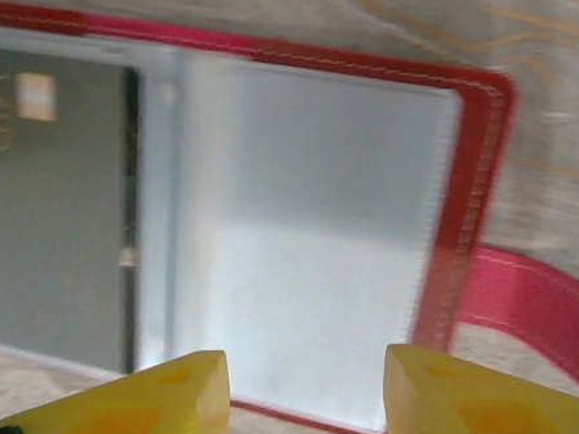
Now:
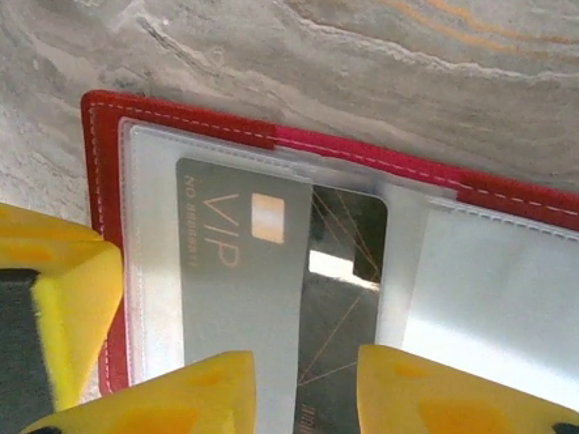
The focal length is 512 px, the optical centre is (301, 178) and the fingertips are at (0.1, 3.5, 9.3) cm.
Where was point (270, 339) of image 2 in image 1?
[53, 221]
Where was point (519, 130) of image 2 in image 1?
[234, 7]
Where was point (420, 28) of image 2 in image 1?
out of view
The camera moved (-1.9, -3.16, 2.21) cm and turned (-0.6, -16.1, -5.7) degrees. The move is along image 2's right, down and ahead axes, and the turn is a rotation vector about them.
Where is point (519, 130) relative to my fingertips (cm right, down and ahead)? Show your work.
Match in image 1: (234, 7)
Lens distortion: small
Corrected for the turn = (234, 7) rotated by (0.6, 16.1, 5.7) degrees = (397, 1)
Parallax in y = 1 − 130 = -129 px
Pixels from centre = 1 − 178 = -177 px
Depth = (focal length × move down − pixels from centre × move ahead) / parallax = (512 × (-3.16) − (-177) × 2.21) / (-129) = (-1617.92 − (-391.17)) / (-129) = -1226.75 / (-129) = 9.5 cm
Right of the camera = (x − centre x) × depth / focal length = (519 − 301) × 9.5 / 512 = 4.0 cm
Down from the camera = (y − centre y) × depth / focal length = (130 − 178) × 9.5 / 512 = -0.9 cm
From the fingertips = (right, down, depth) − fingertips = (4.0, -0.9, 9.5) − (0.1, 3.5, 9.3) = (3.9, -4.4, 0.2) cm
Would closing now pinch that exact spot? no
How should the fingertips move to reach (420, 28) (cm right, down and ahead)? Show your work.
Match in image 1: out of view, so can't triangulate
Depth by eye ≈ 9.8 cm
Right of the camera = (x − centre x) × depth / focal length = (420 − 301) × 9.8 / 512 = 2.3 cm
Down from the camera = (y − centre y) × depth / focal length = (28 − 178) × 9.8 / 512 = -2.9 cm
From the fingertips = (right, down, depth) − fingertips = (2.3, -2.9, 9.8) − (0.1, 3.5, 9.3) = (2.2, -6.4, 0.5) cm
Would closing now pinch that exact spot? no
